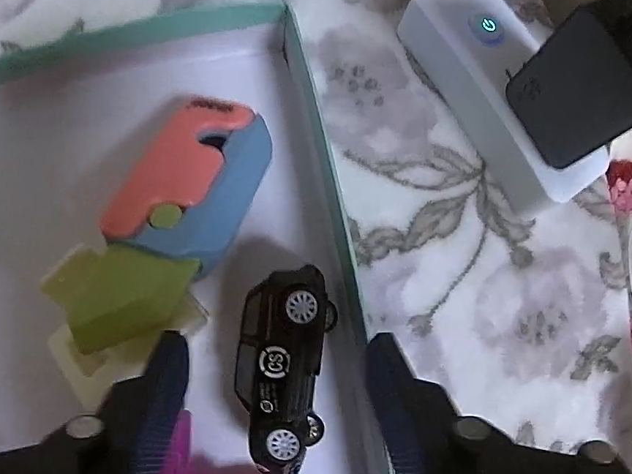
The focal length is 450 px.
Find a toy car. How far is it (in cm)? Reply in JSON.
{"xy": [287, 317], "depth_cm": 14.0}
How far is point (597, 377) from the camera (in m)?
0.17
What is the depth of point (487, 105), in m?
0.17
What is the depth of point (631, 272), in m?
0.18
